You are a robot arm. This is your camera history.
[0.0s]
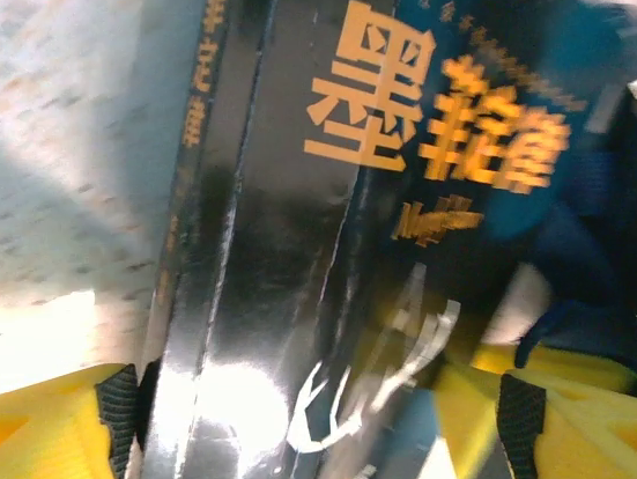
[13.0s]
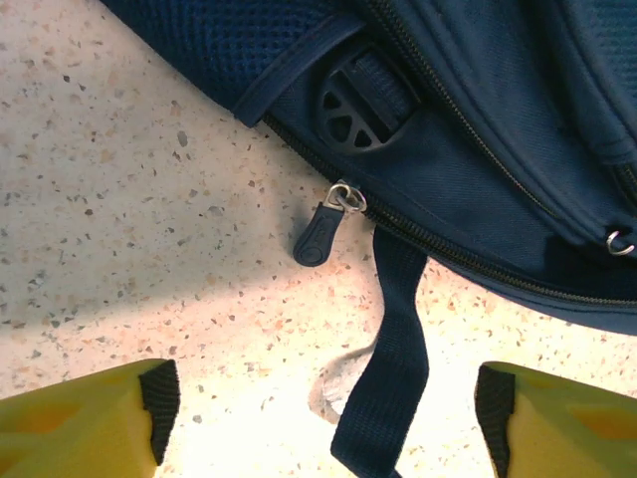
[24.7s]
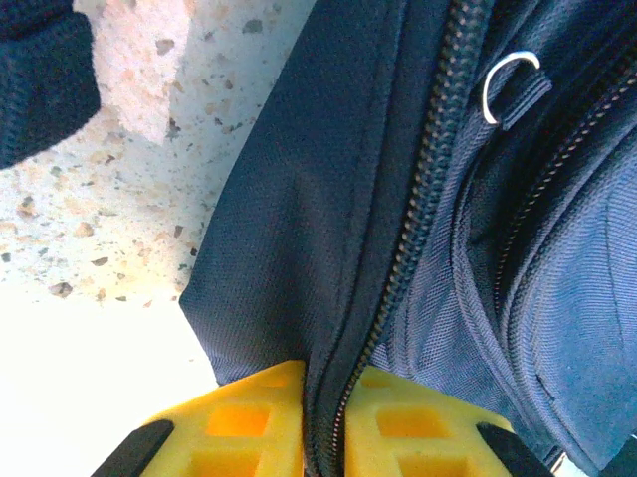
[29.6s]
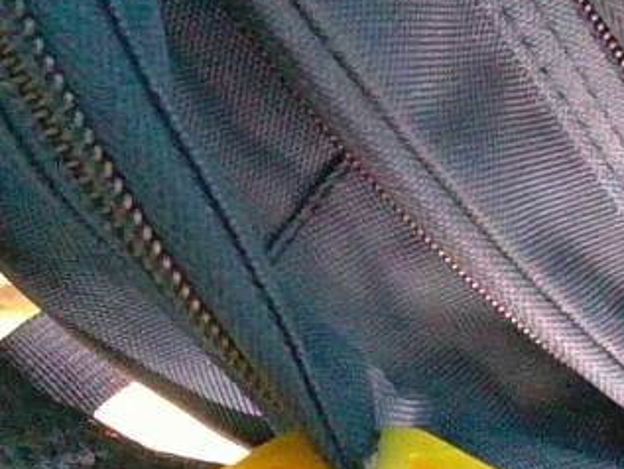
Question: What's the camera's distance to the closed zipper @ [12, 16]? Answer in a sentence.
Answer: The camera sees the closed zipper @ [12, 16] at a depth of 2.9 inches.

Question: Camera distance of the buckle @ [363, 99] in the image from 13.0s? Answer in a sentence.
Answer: The buckle @ [363, 99] in the image from 13.0s is at a depth of 4.6 inches.

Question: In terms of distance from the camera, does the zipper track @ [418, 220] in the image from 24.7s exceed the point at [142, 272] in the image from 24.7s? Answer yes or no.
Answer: no

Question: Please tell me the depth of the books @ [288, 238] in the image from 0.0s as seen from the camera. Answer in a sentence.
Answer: Looking through the camera, the books @ [288, 238] in the image from 0.0s is about 3.4 inches away.

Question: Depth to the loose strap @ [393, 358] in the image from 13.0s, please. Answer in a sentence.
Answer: Looking through the camera, the loose strap @ [393, 358] in the image from 13.0s is about 6.0 inches away.

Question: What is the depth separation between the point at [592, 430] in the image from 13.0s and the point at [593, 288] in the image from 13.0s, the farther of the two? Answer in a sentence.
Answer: The point at [593, 288] in the image from 13.0s sits deeper in the scene than the point at [592, 430] in the image from 13.0s, by 2.9 inches.

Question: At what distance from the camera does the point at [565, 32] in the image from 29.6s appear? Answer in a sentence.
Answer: The distance between the lens and the point at [565, 32] in the image from 29.6s is 3.5 inches.

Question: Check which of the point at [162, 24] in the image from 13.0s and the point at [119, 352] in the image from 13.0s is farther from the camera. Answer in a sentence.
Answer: Of the two, the point at [162, 24] in the image from 13.0s and the point at [119, 352] in the image from 13.0s, the farther is the point at [119, 352] in the image from 13.0s.

